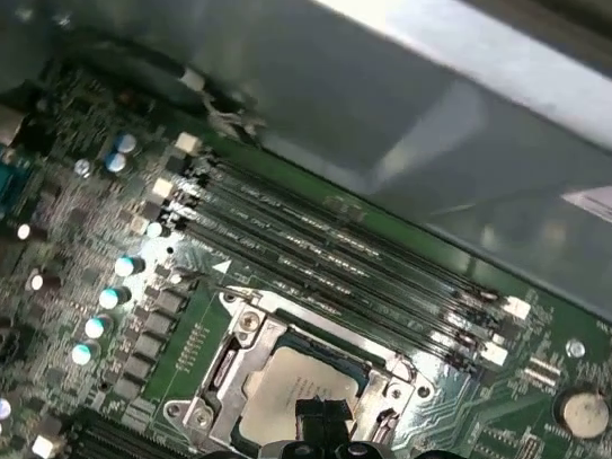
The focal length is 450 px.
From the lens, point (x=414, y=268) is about 19.6 centimeters away.
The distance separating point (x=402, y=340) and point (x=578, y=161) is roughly 13.2 centimeters.
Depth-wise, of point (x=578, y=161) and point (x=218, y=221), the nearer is point (x=578, y=161).
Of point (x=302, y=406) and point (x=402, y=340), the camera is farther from point (x=402, y=340).
